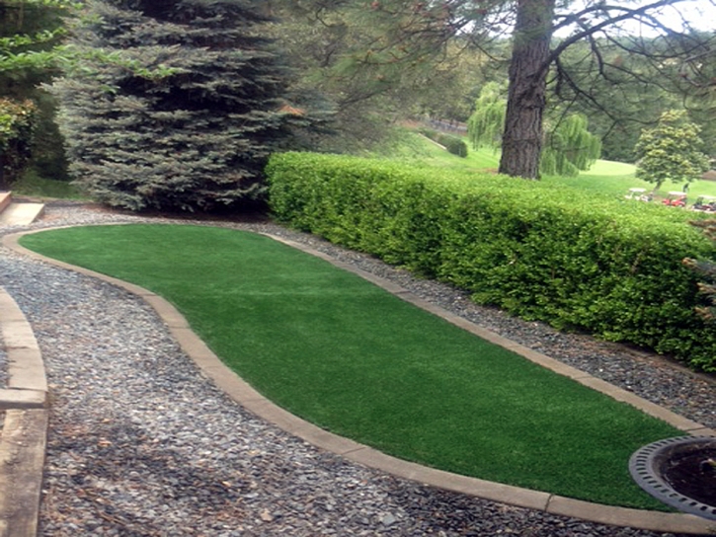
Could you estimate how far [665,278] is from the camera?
18.1 feet

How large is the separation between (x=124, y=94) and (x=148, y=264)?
566 cm

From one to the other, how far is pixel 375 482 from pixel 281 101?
10404 millimetres

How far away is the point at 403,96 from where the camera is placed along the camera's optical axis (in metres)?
19.6

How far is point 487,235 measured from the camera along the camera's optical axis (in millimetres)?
7324

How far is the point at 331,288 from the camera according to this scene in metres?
7.75

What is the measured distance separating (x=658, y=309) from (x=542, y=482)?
242 cm

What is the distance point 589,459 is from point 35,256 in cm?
625

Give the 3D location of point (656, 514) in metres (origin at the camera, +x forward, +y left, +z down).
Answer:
(3.38, -1.31, 1.08)

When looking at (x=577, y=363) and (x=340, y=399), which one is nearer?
(x=340, y=399)

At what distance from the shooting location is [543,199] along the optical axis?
23.1 feet

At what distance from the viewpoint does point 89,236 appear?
967 centimetres

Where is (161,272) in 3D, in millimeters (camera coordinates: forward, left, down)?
(7895, 2022, 46)

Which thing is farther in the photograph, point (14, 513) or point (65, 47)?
point (65, 47)

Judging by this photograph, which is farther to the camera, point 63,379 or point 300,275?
point 300,275

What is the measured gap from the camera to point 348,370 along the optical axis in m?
5.26

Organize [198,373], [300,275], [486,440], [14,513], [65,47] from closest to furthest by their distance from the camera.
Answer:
[14,513] → [65,47] → [486,440] → [198,373] → [300,275]

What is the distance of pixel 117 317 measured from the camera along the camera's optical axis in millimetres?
6020

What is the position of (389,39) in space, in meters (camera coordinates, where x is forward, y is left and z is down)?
(10.45, -0.43, -3.11)

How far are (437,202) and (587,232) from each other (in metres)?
2.22

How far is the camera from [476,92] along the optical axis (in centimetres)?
3069

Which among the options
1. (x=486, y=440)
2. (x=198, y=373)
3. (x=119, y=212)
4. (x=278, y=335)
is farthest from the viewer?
(x=119, y=212)

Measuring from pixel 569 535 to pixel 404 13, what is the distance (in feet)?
25.4
